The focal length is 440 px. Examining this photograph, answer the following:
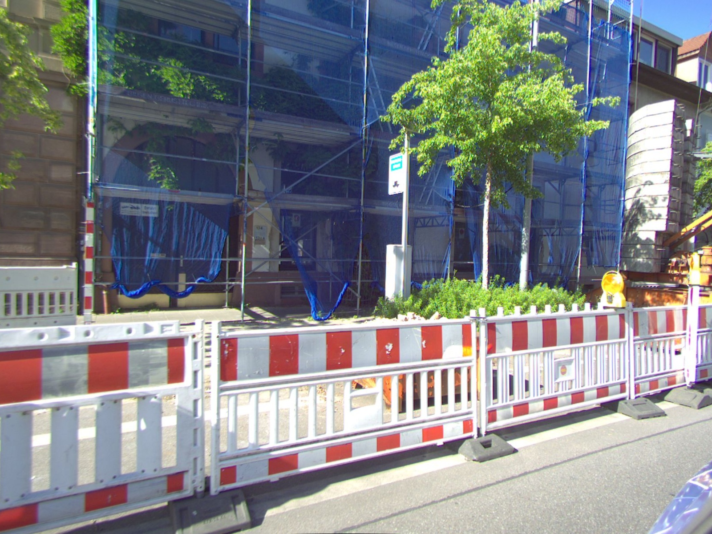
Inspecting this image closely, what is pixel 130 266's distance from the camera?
749 centimetres

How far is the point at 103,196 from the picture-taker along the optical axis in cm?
863

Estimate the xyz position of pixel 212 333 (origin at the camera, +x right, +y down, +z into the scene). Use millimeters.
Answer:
(-2396, 1069, 7346)

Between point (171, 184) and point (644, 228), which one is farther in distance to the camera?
point (644, 228)

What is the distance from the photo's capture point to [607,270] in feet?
55.4

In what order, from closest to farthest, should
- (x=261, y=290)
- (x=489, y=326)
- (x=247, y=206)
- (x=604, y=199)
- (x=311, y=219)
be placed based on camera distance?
(x=489, y=326)
(x=247, y=206)
(x=311, y=219)
(x=261, y=290)
(x=604, y=199)

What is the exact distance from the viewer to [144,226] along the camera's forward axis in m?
7.56

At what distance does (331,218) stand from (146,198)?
4267mm

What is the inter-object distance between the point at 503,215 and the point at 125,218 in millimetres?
9119

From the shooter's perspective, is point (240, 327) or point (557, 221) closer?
point (240, 327)

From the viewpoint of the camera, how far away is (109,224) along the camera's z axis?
8.73 meters

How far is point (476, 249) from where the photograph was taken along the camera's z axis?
11.3 m

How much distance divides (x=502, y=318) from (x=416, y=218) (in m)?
4.98

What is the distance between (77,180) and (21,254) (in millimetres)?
1642

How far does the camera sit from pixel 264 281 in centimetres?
1032

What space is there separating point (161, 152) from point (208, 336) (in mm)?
3204

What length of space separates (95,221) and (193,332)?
327 centimetres

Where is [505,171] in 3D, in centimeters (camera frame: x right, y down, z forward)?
(316, -193, 938)

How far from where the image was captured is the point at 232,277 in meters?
9.97

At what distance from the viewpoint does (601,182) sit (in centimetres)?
1371

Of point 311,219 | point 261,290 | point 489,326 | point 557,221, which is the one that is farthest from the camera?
point 557,221

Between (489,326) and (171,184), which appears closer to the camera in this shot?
(489,326)

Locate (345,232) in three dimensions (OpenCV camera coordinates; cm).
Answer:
(-28, -81, 1092)
